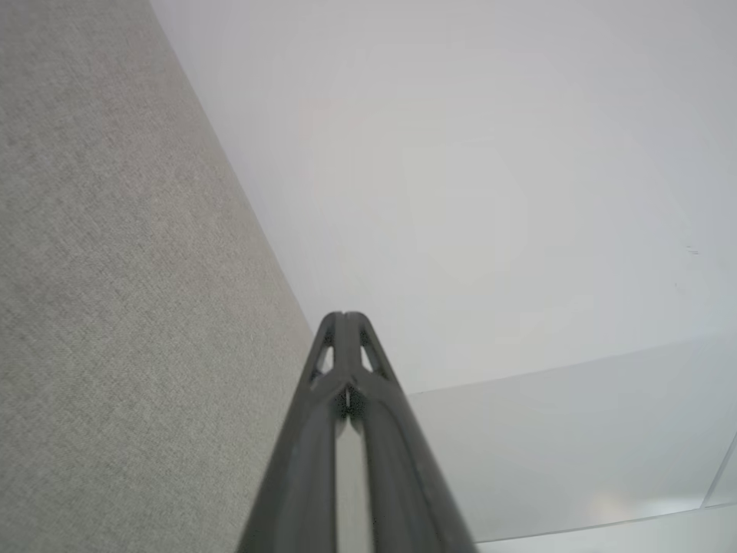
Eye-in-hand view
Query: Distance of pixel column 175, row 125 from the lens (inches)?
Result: 11.7
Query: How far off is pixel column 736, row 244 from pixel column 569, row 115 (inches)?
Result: 14.1
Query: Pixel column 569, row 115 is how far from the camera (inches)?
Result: 18.7
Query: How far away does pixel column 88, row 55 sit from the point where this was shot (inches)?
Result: 8.5
